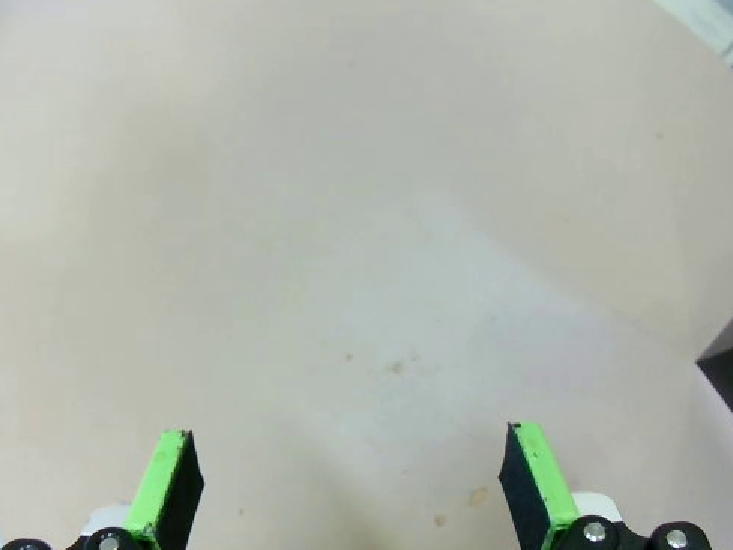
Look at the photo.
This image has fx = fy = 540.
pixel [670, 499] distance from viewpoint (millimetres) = 239
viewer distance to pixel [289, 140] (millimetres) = 332
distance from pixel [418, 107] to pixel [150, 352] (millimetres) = 219
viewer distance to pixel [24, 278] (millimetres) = 341
